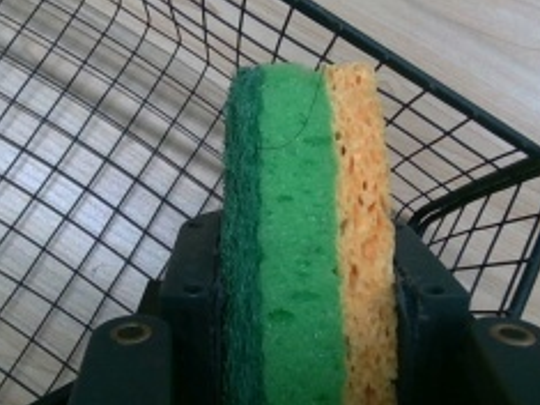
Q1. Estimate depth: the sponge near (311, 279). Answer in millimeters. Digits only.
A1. 71

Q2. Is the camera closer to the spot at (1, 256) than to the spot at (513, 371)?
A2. no

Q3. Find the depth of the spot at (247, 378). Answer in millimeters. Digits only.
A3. 70

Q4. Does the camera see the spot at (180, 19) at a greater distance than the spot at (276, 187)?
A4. yes

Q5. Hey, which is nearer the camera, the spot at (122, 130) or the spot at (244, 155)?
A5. spot at (244, 155)

